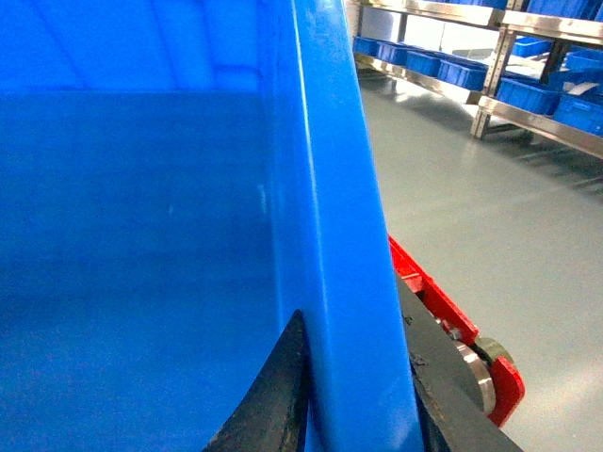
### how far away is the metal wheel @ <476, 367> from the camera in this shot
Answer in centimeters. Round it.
41cm

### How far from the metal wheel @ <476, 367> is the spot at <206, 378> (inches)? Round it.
12in

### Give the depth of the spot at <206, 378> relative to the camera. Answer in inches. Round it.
8in

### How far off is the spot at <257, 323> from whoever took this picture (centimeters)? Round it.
23cm

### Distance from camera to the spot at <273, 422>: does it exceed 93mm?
No

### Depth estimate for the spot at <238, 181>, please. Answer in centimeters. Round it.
25cm

